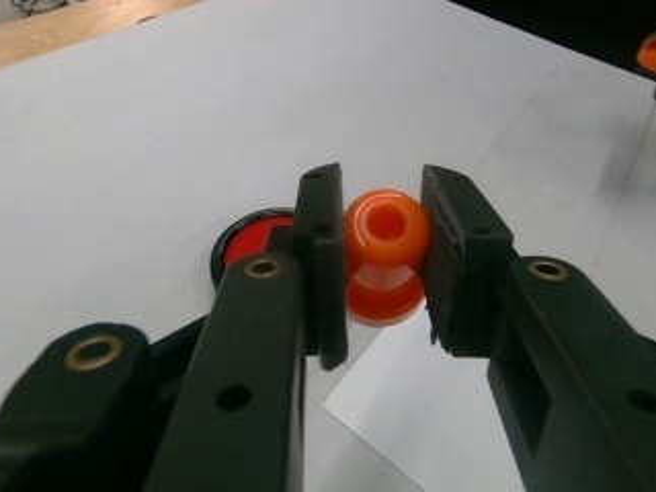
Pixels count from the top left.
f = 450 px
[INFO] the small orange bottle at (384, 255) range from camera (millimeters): 97
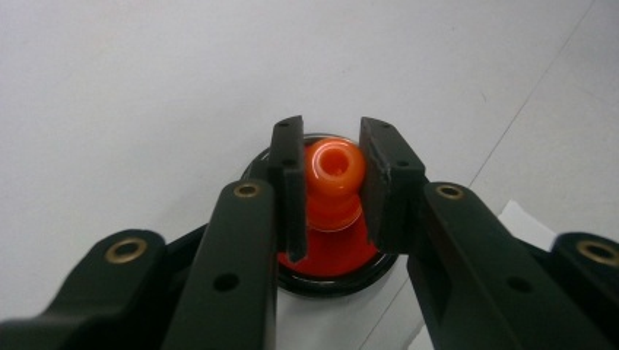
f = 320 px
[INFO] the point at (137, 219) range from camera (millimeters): 130
